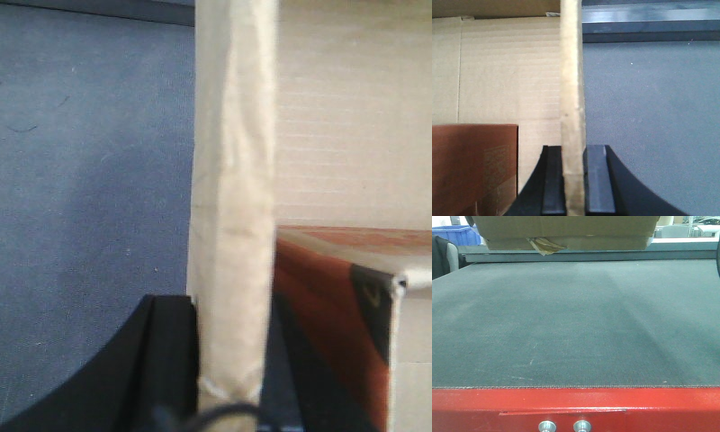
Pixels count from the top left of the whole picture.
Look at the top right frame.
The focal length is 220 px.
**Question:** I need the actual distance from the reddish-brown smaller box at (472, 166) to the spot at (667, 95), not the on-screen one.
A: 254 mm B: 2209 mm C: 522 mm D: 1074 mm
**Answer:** C

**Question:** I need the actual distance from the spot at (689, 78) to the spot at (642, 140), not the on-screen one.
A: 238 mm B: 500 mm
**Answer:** A

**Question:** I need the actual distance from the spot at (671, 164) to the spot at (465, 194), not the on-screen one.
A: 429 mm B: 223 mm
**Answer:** A

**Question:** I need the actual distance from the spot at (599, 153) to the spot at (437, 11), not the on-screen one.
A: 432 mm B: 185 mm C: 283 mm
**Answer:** C

